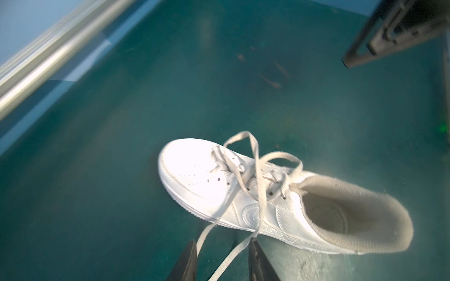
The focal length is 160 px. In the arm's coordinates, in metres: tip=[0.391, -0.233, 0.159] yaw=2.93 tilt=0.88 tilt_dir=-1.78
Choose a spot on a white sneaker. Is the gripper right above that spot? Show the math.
White sneaker: at (311, 223)
Going straight down, the gripper lands at: (220, 235)
Gap right in the image ≈ 0.091 m
Gap up in the image ≈ 0.011 m
Image right, in the arm's axes = (cos(yaw), sin(yaw)) = (cos(2.93), sin(2.93)) = (-0.978, 0.210)
Image up, in the arm's axes = (-sin(yaw), cos(yaw)) = (-0.210, -0.978)
Move = gap right × image right + gap up × image up = 0.091 × (-0.978, 0.210) + 0.011 × (-0.210, -0.978) = (-0.091, 0.008) m
New position = tip + move = (0.391, -0.233) + (-0.091, 0.008) = (0.300, -0.225) m
Length of the move = √((-0.091)² + 0.008²) = 0.091 m
Lined up (within 0.02 m)? 0.091 ≥ 0.02, so no
